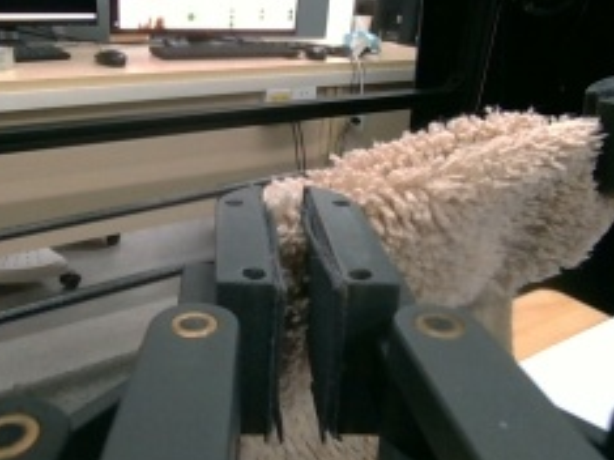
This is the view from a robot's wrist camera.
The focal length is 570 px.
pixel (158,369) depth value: 6.0 centimeters
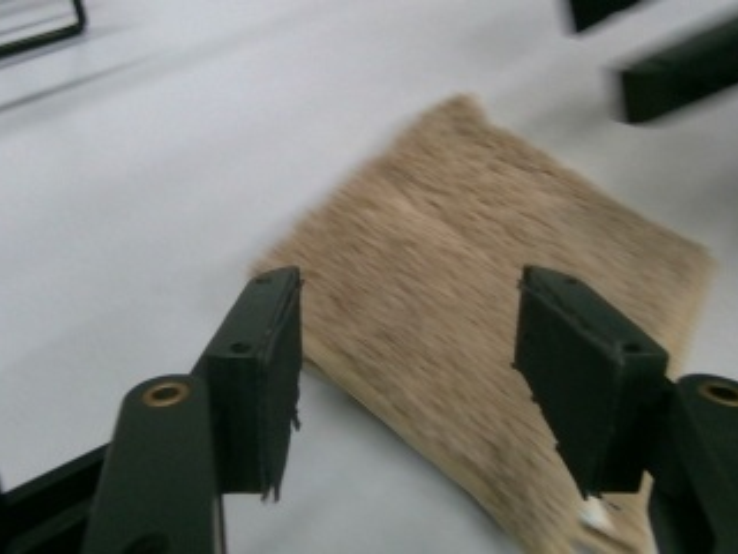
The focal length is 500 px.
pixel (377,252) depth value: 17.8 centimeters
